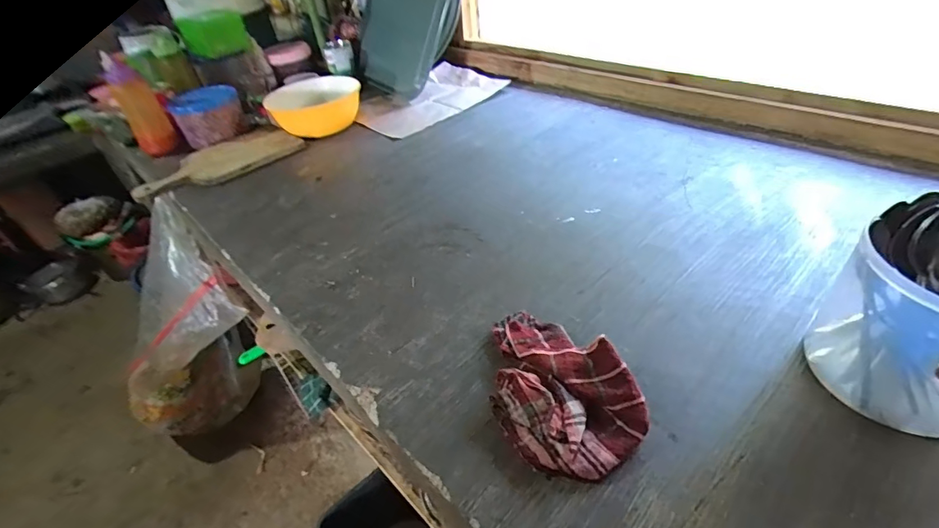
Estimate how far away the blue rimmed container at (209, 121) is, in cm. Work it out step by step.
Edge pixels: (175, 123), (240, 101)
Real size ≈ 14.8 cm
Size in the image = √((240 − 175)² + (123 − 101)²) = 69 px
Focal length ≈ 450 px
Depth = focal length × real size / size in the image = 450 × 14.8 / 69 = 96.5 cm
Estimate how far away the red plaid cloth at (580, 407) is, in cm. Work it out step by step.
Edge pixels: (558, 325), (558, 475)
Real size ≈ 14.1 cm
Size in the image = 475 − 325 = 150 px
Depth = focal length × real size / size in the image = 450 × 14.1 / 150 = 42.3 cm
